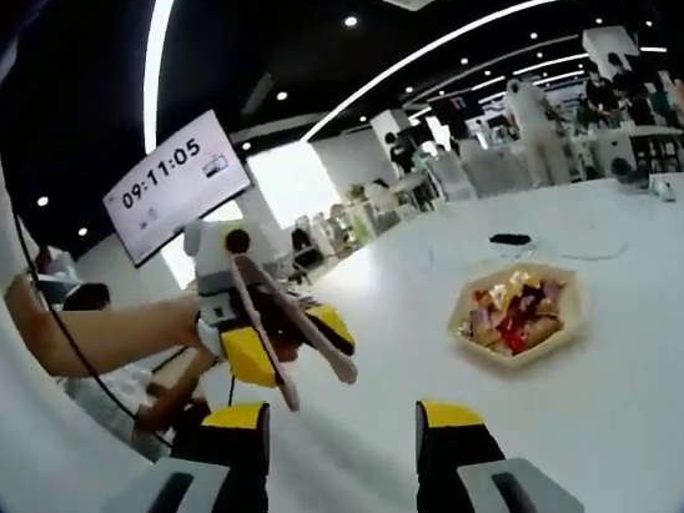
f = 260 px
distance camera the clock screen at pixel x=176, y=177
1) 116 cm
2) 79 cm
2
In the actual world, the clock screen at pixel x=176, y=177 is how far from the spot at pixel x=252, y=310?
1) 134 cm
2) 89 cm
2
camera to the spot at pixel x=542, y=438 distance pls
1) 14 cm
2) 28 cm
1
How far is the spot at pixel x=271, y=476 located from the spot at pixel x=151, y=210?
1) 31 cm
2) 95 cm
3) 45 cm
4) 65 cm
2
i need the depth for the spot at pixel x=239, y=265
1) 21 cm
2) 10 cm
1
